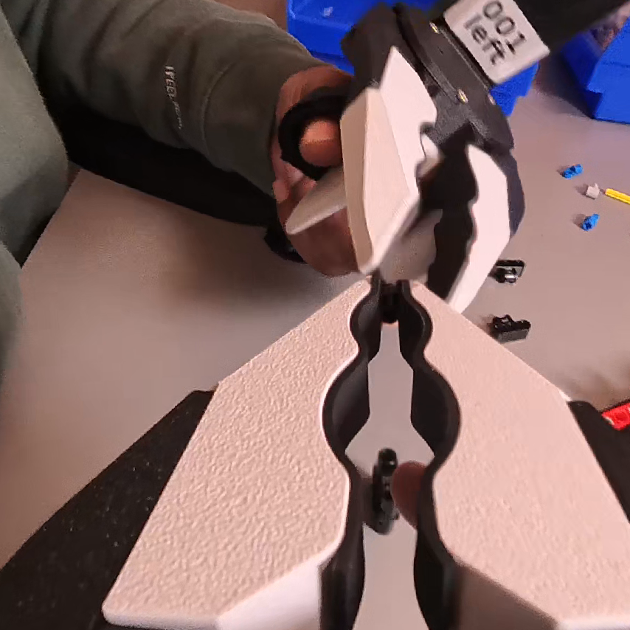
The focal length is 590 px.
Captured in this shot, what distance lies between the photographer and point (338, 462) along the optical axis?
0.082m

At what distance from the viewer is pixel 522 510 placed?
0.236ft

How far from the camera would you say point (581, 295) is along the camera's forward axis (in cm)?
33.1

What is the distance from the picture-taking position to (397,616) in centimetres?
19.9

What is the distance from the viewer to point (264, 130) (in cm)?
32.6

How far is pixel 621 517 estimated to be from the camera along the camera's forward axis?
0.227 ft

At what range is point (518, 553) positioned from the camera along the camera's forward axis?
0.067 metres

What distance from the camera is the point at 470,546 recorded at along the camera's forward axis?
68 mm

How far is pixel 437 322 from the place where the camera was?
11.2 centimetres
